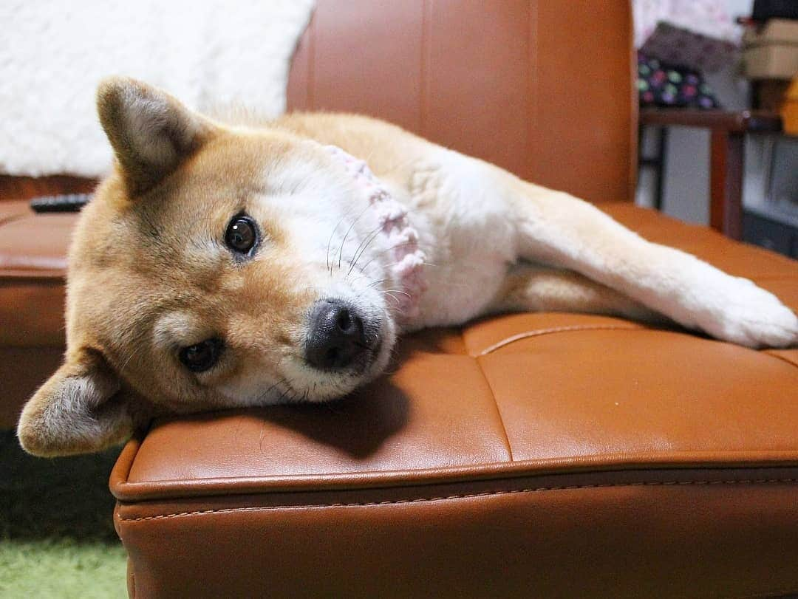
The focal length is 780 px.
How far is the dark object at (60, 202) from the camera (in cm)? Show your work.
Edge pixels: (29, 204), (88, 202)
True size ≈ 4.3 cm
Apparent size = √((88 - 29)² + (204 - 202)²) = 59 px
Distance from the camera = focal length · true size / apparent size = 780 · 4.3 / 59 = 56.8 cm
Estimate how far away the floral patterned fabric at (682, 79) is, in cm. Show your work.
Edge pixels: (638, 100), (719, 104)
True size ≈ 9.0 cm
Apparent size = √((719 - 638)² + (104 - 100)²) = 81 px
Distance from the camera = focal length · true size / apparent size = 780 · 9.0 / 81 = 86.7 cm
